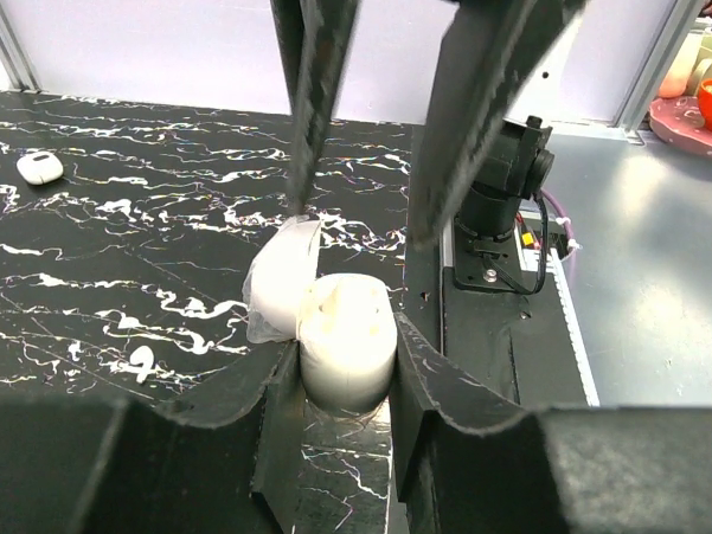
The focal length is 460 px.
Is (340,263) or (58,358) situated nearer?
(58,358)

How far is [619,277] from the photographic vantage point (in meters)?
0.50

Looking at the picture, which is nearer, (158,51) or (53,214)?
(53,214)

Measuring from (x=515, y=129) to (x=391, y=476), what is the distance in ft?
1.03

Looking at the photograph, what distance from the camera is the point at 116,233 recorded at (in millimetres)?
516

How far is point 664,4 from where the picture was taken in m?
0.62

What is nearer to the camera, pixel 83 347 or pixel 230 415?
pixel 230 415

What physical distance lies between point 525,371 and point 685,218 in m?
0.35

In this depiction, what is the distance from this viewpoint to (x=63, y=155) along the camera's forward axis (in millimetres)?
623

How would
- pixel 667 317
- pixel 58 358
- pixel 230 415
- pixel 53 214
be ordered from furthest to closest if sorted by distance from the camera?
1. pixel 53 214
2. pixel 667 317
3. pixel 58 358
4. pixel 230 415

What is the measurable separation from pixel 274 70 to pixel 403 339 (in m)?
0.73

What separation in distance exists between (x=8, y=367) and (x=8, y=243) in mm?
175

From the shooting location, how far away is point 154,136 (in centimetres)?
66.4

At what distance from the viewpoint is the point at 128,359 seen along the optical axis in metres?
0.40

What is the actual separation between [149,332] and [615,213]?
1.820 ft

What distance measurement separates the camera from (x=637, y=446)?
0.107 feet

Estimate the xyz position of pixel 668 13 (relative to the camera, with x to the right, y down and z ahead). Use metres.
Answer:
(0.427, -0.347, 0.626)

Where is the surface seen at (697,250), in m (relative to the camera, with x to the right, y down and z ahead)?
(0.398, -0.019, 0.535)

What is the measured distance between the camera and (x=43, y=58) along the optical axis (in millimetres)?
778

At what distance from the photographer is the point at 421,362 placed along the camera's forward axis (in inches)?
4.00

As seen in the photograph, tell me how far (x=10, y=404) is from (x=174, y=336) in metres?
0.42

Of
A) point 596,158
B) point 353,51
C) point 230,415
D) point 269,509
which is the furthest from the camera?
point 353,51

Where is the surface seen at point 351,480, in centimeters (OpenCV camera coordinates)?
(-0.3, 15.8, 34.0)
